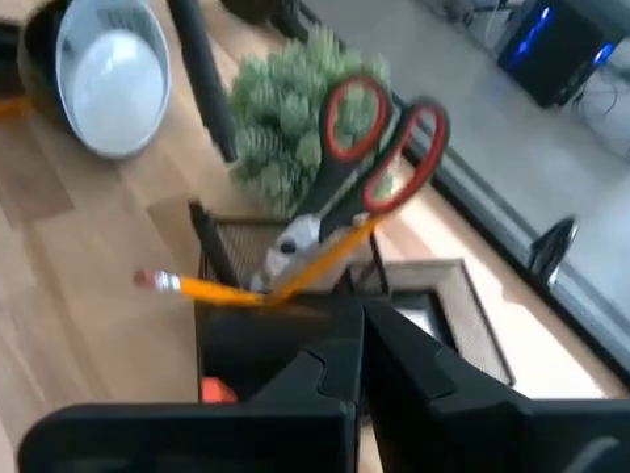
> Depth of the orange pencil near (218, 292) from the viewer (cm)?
21.0
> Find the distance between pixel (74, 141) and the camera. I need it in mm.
367
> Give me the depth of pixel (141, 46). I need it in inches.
13.1
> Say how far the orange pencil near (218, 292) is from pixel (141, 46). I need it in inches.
9.1
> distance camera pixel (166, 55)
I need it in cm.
37.1
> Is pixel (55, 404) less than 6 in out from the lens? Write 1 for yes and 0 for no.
0
